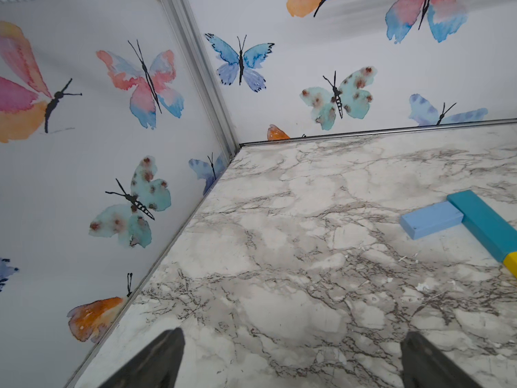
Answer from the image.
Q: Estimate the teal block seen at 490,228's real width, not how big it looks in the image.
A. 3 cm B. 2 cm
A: A
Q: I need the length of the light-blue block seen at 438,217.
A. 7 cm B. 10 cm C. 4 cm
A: A
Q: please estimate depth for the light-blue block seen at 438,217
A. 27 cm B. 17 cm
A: A
